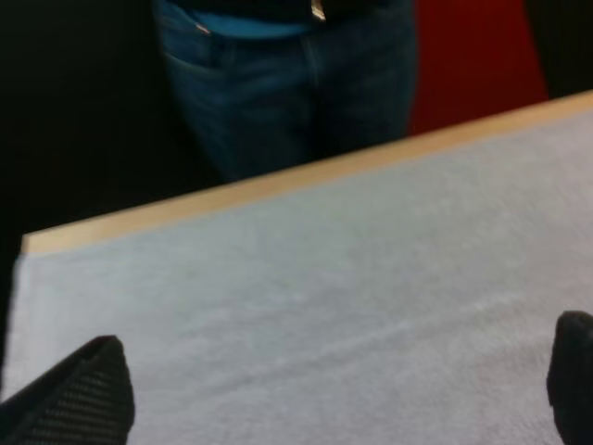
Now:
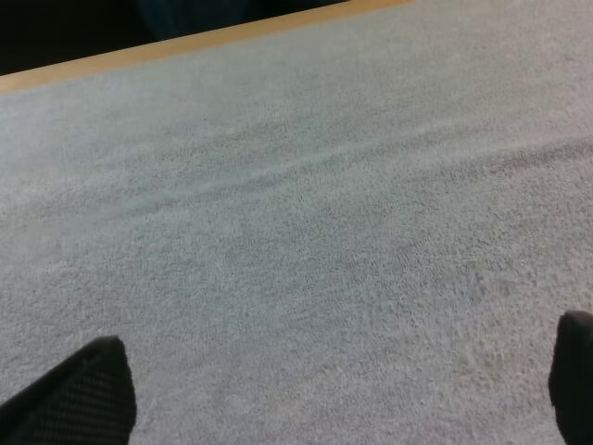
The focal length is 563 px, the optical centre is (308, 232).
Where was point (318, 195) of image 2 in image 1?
[386, 378]
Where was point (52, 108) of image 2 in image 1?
[133, 261]
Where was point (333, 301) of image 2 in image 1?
out of view
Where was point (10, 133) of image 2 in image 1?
[97, 289]
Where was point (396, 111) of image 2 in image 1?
[454, 280]
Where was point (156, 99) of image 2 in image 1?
[228, 255]
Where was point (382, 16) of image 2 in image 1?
[433, 163]
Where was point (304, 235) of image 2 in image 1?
[376, 425]
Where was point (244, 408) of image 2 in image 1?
out of view
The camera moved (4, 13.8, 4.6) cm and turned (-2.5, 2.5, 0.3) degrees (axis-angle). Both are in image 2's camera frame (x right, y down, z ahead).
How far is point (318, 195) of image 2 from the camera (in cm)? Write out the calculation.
Match in image 1: (386, 378)
Lens distortion: small
With the camera's turn undone = (386, 378) rotated by (2.5, -2.5, -0.3) degrees = (361, 351)
Parallax in y = 351 - 195 = 156 px
Pixels from centre = 351 - 232 = 119 px
Depth = (focal length * move down - pixels from centre * move ahead) / parallax = (563 * 13.8 - 119 * 4.6) / 156 = (7769.4 - 547.4) / 156 = 7222 / 156 = 46.3 cm
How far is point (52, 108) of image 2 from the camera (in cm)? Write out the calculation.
Match in image 1: (133, 261)
Lens distortion: small
With the camera's turn undone = (133, 261) rotated by (2.5, -2.5, -0.3) degrees = (106, 238)
Parallax in y = 238 - 108 = 130 px
Pixels from centre = 238 - 232 = 6 px
Depth = (focal length * move down - pixels from centre * move ahead) / parallax = (563 * 13.8 - 6 * 4.6) / 130 = (7769.4 - 27.6) / 130 = 7741.8 / 130 = 59.6 cm
